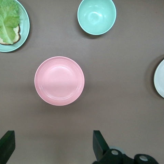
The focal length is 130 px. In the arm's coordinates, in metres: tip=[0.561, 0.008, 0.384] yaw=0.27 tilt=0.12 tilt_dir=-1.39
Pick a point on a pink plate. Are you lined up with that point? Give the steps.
Pink plate: at (59, 81)
Spot straight below the gripper: (60, 79)
Gap right in the picture ≈ -0.005 m
Gap up in the picture ≈ -0.008 m
Picture right, in the arm's axes = (cos(yaw), sin(yaw)) = (cos(0.27), sin(0.27)) = (0.964, 0.267)
Picture up, in the arm's axes = (-sin(yaw), cos(yaw)) = (-0.267, 0.964)
Move = gap right * picture right + gap up * picture up = -0.005 * (0.964, 0.267) + (-0.008) * (-0.267, 0.964) = (-0.003, -0.009) m
Target = tip + move = (0.561, 0.008) + (-0.003, -0.009) = (0.558, -0.001) m
Distance to move = sqrt((-0.003)^2 + (-0.009)^2) = 0.009 m
Lined up (within 0.02 m)? 0.009 < 0.02, so yes
